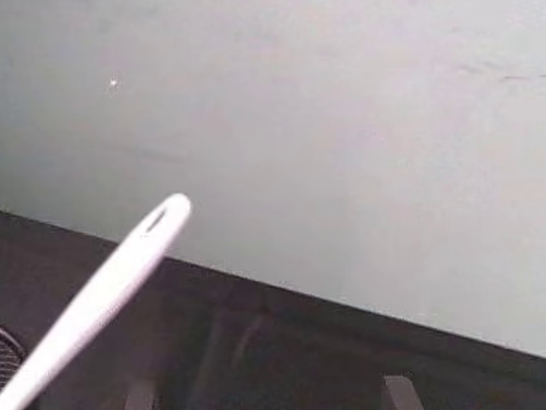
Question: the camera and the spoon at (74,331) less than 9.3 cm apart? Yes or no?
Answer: no

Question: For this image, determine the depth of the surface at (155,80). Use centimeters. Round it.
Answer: about 72 cm

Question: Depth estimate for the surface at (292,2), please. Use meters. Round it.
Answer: about 0.64 m

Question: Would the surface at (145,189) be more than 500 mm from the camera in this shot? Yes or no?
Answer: yes

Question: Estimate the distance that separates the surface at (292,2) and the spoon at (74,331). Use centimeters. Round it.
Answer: about 55 cm

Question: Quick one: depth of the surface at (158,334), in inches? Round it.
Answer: about 15 in

